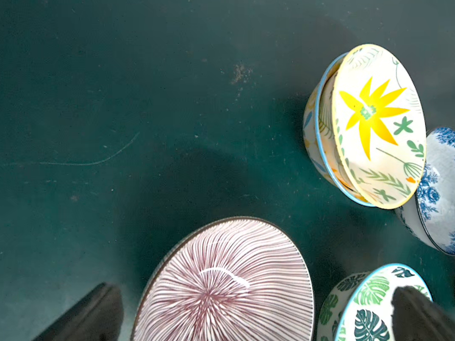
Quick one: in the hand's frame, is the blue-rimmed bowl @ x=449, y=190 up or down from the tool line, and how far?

It's 3.5 inches down.

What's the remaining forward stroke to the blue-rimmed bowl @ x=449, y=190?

Roughly 7.1 inches ahead of the tips.

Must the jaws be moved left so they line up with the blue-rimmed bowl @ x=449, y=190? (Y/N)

N

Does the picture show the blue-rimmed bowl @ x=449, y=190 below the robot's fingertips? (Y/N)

N.

